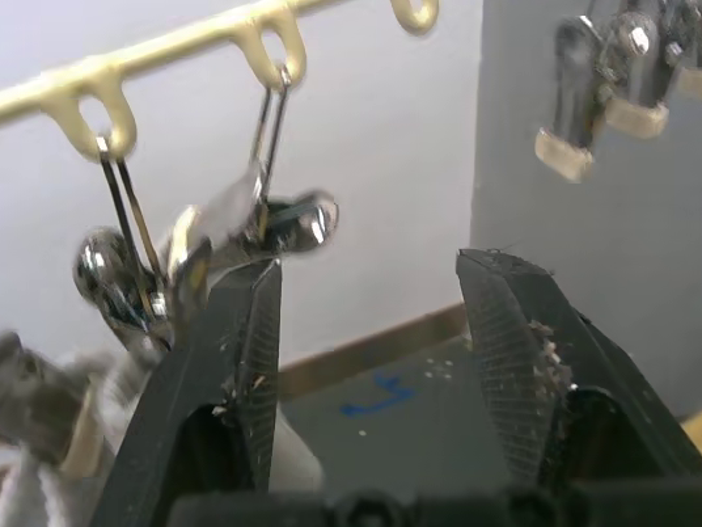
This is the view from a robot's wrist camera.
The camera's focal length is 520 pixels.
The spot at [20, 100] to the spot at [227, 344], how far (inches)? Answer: 4.0in.
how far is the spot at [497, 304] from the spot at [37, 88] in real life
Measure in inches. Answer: 4.9in.
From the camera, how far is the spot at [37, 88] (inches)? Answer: 5.0in.
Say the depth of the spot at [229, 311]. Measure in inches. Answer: 3.1in.
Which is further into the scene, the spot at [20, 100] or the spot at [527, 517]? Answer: The spot at [20, 100].
